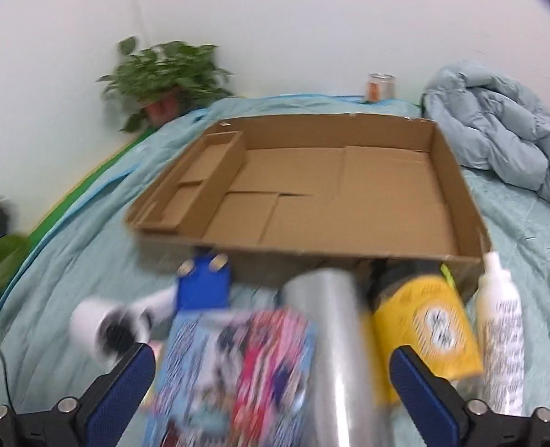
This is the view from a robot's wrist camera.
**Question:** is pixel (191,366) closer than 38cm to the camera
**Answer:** Yes

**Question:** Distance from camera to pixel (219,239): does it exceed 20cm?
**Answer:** Yes

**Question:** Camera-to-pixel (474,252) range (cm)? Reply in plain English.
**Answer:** 24.7cm or so.

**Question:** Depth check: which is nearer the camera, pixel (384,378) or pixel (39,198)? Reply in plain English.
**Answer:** Pixel (384,378) is closer.

